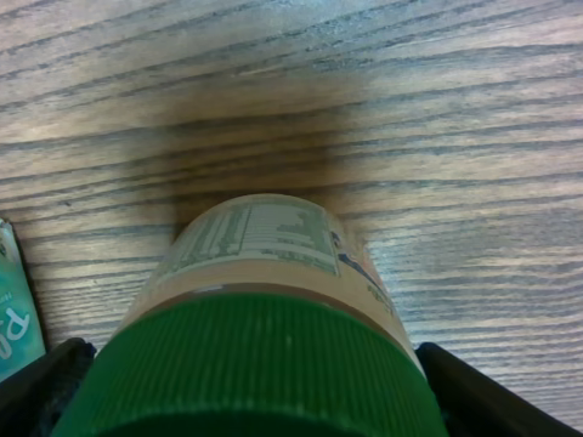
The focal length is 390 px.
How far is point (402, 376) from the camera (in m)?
0.063
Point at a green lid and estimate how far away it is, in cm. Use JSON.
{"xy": [237, 364], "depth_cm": 5.3}
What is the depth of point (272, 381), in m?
0.051
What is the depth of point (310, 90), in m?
0.111
